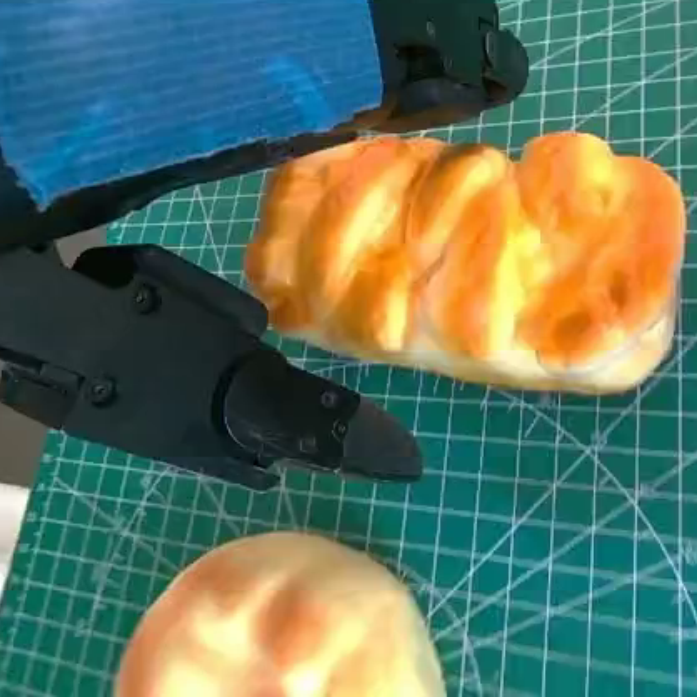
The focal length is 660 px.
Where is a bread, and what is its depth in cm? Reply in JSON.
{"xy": [279, 614], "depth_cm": 13.7}
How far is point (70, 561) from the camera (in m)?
0.21
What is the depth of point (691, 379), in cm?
16.2
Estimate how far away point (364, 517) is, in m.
0.18
